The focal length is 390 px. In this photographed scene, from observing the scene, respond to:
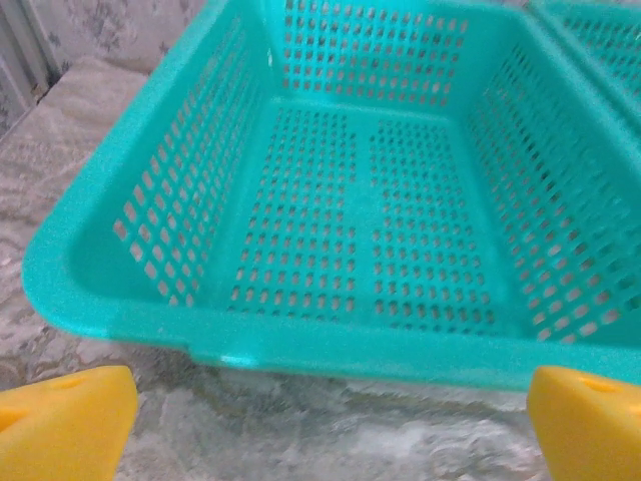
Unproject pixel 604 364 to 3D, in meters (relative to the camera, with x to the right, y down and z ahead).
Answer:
(0.086, 0.038, 0.119)

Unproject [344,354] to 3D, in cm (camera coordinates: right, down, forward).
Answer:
(0.5, 3.3, 11.5)

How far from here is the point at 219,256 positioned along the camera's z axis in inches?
10.04

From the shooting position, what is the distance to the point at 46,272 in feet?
0.40

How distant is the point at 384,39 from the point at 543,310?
0.894 feet

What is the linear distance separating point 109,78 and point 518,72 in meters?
0.39

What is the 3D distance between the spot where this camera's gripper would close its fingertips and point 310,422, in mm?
123

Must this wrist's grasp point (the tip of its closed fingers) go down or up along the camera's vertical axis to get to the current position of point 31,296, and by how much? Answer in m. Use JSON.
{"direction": "up", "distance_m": 0.019}

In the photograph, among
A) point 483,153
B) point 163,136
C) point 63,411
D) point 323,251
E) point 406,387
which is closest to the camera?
point 63,411

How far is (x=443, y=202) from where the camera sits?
317 millimetres

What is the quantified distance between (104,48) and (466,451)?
19.72 inches

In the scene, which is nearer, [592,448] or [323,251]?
[592,448]

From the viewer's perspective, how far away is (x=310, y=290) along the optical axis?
0.820 ft

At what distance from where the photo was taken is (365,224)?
292 mm

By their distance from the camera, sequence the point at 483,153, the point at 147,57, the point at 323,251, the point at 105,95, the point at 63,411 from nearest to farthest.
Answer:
the point at 63,411
the point at 323,251
the point at 483,153
the point at 105,95
the point at 147,57

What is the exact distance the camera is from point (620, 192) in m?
0.20

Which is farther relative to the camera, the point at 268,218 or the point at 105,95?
the point at 105,95

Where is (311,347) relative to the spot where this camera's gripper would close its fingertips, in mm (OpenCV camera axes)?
(-5, -4, 22)

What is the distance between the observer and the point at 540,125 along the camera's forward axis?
0.27 m

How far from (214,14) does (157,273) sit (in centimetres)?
19.3

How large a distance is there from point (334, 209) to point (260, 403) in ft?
0.49

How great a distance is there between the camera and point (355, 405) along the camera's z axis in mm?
208

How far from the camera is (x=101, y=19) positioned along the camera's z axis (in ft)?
1.32

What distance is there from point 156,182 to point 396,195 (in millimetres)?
193

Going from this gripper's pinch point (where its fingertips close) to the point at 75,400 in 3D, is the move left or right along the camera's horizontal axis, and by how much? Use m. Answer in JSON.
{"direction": "left", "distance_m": 0.049}

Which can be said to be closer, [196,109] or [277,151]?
[196,109]

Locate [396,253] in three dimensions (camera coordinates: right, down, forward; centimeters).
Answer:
(5.0, 0.8, 27.7)
